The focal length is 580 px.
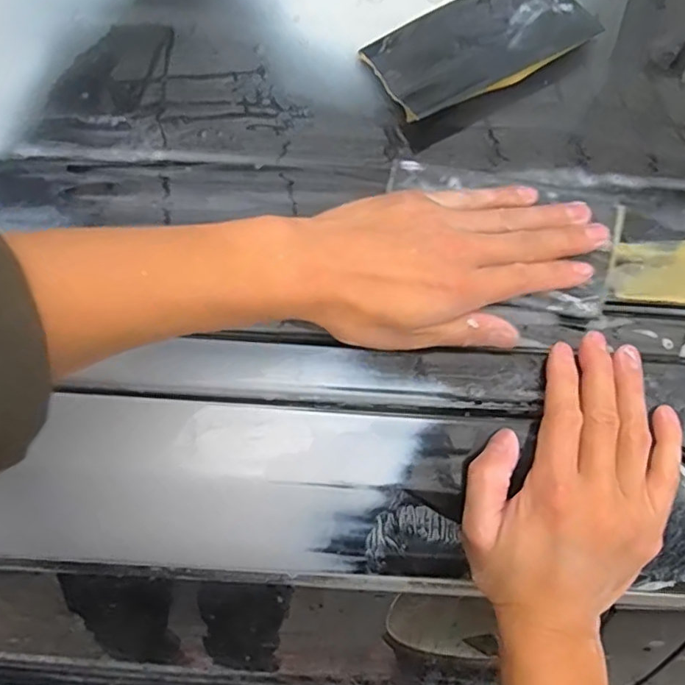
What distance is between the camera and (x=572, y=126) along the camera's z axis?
0.366 metres

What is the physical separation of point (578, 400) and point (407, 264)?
118mm

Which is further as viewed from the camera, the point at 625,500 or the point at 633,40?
the point at 633,40

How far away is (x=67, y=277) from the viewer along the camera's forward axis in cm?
24.0

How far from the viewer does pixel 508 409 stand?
1.077 ft

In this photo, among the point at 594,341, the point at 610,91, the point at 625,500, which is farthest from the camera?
the point at 610,91

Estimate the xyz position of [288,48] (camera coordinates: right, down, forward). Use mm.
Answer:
(-35, -193, 388)

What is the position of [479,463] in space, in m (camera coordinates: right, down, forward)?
(0.073, 0.064, 0.303)

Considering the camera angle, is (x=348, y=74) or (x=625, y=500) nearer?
(x=625, y=500)

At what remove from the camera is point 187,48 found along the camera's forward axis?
1.282ft

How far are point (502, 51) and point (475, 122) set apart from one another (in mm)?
48

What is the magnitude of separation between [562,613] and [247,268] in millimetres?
241

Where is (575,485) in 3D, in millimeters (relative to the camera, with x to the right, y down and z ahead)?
(118, 73, 285)

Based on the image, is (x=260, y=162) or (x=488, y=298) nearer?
(x=488, y=298)

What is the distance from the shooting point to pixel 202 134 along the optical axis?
1.231 ft

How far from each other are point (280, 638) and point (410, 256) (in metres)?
0.572

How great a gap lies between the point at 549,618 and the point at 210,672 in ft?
1.889

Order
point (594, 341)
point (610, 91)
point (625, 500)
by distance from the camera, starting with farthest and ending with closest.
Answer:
point (610, 91)
point (594, 341)
point (625, 500)

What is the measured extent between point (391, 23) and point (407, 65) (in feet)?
0.130

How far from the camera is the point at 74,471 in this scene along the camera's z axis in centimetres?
35.9

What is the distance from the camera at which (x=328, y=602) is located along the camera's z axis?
0.697 m

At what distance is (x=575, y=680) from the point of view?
11.06 inches

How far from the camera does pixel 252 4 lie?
15.49 inches
